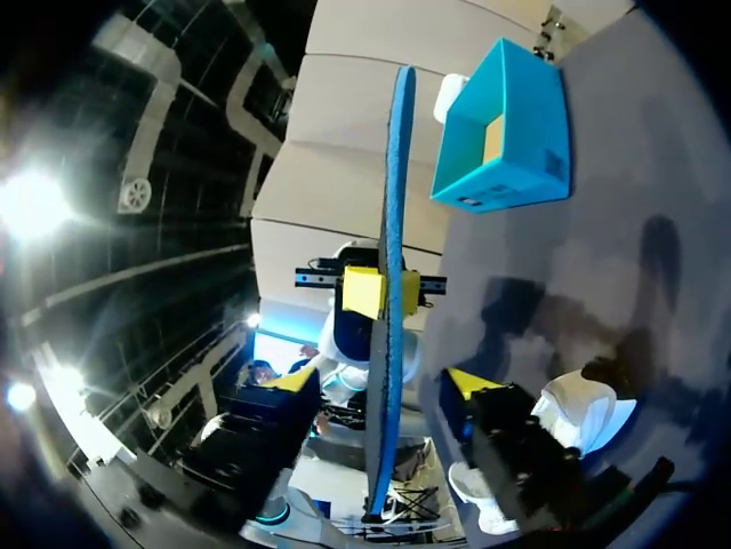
Query: Does the spot at x=191, y=313 appear closer to the camera than the spot at x=232, y=235 in this picture? Return a boolean.
Result: True
Query: Judge whether the spot at x=234, y=244 lies more than 3 m away from the camera. Return a boolean.
Result: True
Query: How far are the spot at x=232, y=235 and the spot at x=274, y=178 from each other in m? Reply in plain English.
Result: Around 3.77 m.
Query: What's the depth of the spot at x=491, y=297 in this frame in m? Reply in plain English.
Result: It's roughly 0.49 m from the lens.
Query: Work out how far the spot at x=312, y=255 is from the spot at x=234, y=244. I need it in m. Reply in plain English.
Result: Somewhere around 4.06 m.
